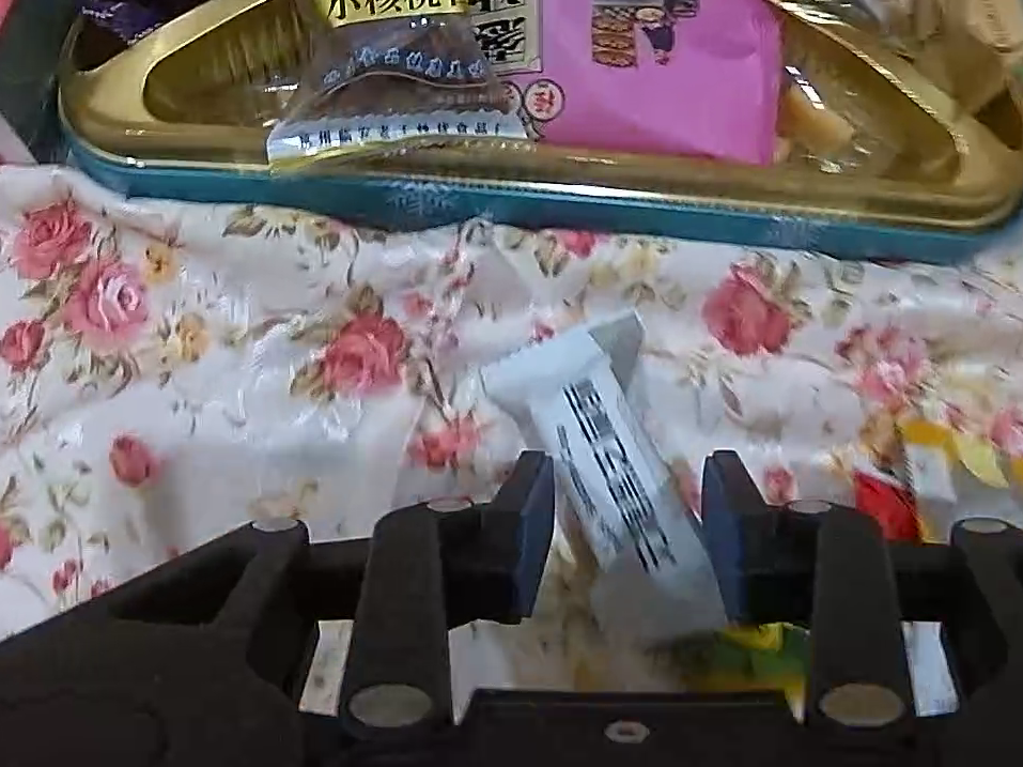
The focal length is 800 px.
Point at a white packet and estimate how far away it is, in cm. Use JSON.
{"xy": [654, 588], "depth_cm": 16.7}
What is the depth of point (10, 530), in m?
0.15
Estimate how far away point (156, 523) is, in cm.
16.4
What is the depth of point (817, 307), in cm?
21.9
